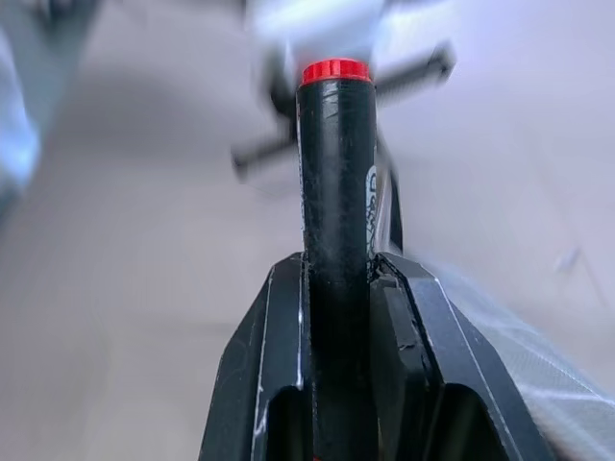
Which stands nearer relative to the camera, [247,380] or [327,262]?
[247,380]

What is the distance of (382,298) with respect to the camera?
0.074 meters

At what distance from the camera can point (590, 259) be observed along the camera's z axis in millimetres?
247

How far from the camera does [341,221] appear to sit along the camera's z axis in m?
0.083

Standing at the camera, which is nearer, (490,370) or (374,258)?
(490,370)

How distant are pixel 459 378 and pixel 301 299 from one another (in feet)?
0.101

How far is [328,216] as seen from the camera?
3.31 inches

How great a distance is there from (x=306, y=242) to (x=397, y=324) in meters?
0.032

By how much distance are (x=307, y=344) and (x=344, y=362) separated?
0.074 feet

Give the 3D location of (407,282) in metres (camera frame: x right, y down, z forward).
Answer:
(0.021, 0.010, 0.075)

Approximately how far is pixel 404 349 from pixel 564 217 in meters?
0.268

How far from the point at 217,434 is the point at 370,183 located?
5.8 centimetres

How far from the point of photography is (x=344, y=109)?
0.084 metres

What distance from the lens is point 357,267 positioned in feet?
0.274

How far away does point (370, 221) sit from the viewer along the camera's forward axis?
3.39 inches

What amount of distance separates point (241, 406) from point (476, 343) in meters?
0.039

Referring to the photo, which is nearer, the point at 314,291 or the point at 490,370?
the point at 490,370

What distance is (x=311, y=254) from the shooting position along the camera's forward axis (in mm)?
86

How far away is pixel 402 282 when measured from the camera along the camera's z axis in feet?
0.257

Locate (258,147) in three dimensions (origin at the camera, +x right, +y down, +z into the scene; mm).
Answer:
(-27, -50, 230)

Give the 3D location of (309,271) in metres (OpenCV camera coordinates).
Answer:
(0.002, 0.009, 0.086)
